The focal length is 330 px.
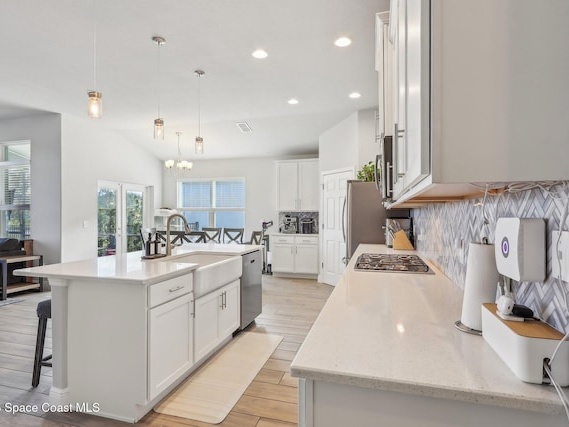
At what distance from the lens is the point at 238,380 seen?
243 centimetres

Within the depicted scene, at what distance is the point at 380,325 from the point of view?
1.06 meters

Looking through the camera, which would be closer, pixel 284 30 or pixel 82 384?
pixel 82 384

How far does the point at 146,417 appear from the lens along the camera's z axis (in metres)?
1.98

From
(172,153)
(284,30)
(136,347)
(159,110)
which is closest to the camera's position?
(136,347)

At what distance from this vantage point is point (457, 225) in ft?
5.45

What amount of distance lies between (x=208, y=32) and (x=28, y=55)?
2061 mm

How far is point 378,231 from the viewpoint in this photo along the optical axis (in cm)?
382

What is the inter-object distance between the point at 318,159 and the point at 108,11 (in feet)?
14.7

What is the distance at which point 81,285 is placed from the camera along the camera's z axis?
6.59 feet

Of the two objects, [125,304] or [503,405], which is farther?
[125,304]

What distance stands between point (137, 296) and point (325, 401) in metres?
1.47

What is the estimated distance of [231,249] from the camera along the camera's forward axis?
3.51 meters

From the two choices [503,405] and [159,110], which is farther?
[159,110]

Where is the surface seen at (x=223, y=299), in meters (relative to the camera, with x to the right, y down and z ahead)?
(-0.54, 0.77, 2.94)

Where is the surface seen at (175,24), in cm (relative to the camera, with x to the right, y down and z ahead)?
(-95, -165, 287)

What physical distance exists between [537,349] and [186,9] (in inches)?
120

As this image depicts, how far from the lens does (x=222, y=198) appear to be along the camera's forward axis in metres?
7.84

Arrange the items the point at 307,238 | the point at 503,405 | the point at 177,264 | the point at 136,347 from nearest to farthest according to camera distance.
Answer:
the point at 503,405, the point at 136,347, the point at 177,264, the point at 307,238

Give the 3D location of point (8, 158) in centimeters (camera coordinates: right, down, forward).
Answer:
(-499, -100, 594)

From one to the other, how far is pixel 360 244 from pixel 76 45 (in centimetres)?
355

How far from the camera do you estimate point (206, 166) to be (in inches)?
311

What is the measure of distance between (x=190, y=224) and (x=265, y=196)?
2036 mm
